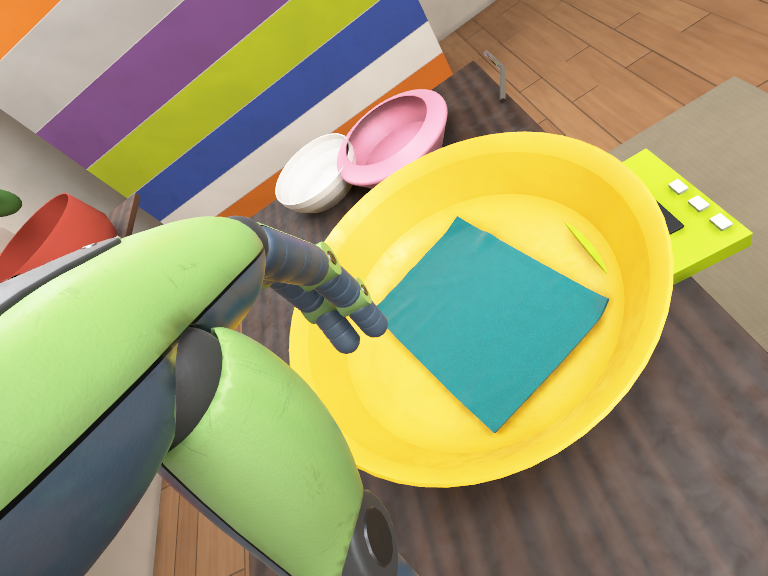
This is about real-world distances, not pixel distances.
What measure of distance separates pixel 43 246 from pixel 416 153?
3.388 ft

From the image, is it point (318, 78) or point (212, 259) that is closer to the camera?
point (212, 259)

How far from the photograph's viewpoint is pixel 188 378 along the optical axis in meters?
0.074

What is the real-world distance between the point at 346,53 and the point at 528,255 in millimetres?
1854

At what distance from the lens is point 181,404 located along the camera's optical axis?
0.073m

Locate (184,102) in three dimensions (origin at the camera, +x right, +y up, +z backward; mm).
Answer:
(-1010, 939, -2260)

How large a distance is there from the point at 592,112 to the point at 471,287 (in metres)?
1.544

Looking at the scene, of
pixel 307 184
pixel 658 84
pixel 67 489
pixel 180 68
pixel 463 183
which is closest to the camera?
pixel 67 489

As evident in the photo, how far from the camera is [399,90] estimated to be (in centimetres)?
248.0

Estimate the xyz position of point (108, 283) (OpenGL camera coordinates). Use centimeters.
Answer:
(-4.4, 0.1, -7.1)

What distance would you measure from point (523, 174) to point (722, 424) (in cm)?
53.5

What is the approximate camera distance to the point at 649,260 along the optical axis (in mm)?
633

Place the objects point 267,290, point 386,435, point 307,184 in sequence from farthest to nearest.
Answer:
1. point 307,184
2. point 267,290
3. point 386,435

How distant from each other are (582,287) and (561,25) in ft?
7.450

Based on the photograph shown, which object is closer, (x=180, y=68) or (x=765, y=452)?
(x=765, y=452)

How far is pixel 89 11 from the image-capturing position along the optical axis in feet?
6.270

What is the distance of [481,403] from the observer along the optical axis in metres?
0.777

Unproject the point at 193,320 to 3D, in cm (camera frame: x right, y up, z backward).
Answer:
(-3.4, -0.6, -8.0)

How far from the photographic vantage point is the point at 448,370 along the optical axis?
2.771 feet

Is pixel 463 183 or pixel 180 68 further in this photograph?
pixel 180 68

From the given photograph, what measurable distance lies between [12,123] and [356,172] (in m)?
2.563

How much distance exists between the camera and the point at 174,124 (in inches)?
91.50

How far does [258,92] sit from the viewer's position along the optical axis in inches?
90.95
